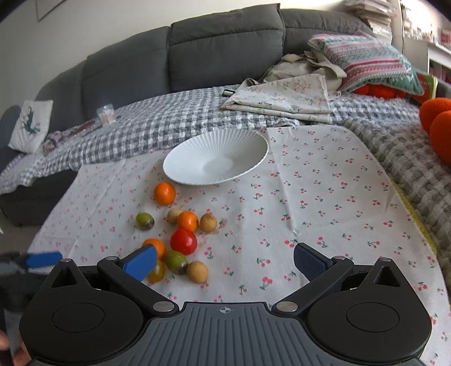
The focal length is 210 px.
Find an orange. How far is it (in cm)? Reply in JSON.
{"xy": [164, 193], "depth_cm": 35.9}
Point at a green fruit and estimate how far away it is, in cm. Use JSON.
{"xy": [145, 221], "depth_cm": 32.6}
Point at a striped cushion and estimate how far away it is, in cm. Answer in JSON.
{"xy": [366, 65], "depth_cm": 46.7}
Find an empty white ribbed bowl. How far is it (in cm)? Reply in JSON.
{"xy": [216, 158], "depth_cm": 46.5}
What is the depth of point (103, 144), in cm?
57.1
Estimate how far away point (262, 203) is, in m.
0.337
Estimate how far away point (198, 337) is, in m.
0.044
